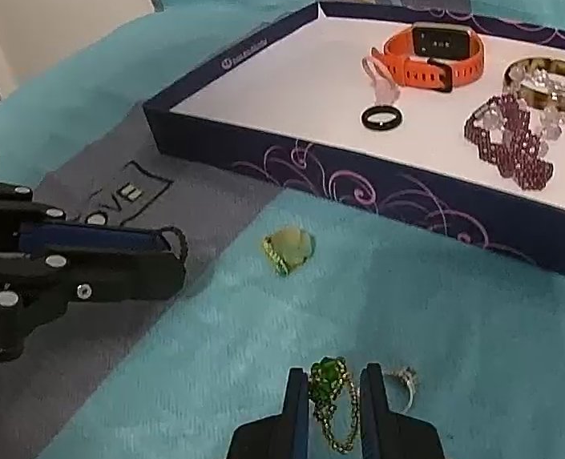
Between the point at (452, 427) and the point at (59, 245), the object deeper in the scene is the point at (59, 245).
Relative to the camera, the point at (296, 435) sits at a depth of 90 millimetres.
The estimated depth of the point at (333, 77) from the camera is 315 millimetres.
